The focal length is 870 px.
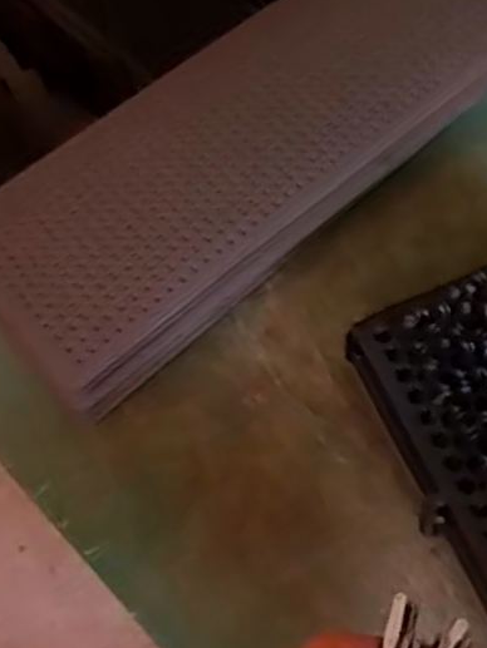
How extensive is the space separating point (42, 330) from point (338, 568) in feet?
0.665

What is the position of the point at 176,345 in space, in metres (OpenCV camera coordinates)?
(-0.037, 0.012, 0.493)

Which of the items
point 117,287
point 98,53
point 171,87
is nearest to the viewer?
point 117,287

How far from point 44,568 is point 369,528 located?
0.695 metres

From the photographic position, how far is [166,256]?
1.601 feet

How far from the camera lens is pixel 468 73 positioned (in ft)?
1.699

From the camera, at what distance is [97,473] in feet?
1.549

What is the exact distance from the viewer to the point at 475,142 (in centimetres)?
53.2

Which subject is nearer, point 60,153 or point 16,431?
point 16,431

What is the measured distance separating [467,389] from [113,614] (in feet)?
2.493

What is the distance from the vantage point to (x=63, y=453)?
47.8cm

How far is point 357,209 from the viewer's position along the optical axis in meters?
0.527

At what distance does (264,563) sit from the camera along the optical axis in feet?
1.433

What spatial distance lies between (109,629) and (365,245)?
2.258 feet

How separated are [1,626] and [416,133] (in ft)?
2.568

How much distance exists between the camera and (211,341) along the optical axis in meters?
0.502

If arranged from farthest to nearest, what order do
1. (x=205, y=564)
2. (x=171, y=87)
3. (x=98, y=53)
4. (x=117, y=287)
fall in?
(x=98, y=53), (x=171, y=87), (x=117, y=287), (x=205, y=564)

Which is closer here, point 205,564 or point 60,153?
point 205,564

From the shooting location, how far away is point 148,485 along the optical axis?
465mm

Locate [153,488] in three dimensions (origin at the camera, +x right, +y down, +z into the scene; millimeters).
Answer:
(-46, 86, 464)

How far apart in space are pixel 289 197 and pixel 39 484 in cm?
20.6

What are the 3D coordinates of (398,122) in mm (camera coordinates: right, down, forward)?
(92, -120, 505)
